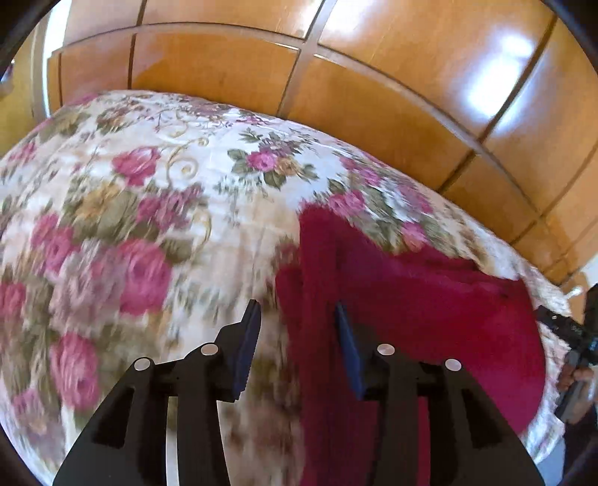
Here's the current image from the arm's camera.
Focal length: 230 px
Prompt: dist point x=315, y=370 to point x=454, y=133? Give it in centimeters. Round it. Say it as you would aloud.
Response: Forty-eight centimetres

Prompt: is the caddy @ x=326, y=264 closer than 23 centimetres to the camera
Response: Caddy not found

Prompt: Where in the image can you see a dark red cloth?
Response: x=429, y=306

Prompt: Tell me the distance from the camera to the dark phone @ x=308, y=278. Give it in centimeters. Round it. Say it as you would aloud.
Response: Not in this picture

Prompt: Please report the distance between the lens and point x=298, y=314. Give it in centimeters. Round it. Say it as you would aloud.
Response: Fifteen centimetres

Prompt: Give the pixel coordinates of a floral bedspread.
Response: x=149, y=224

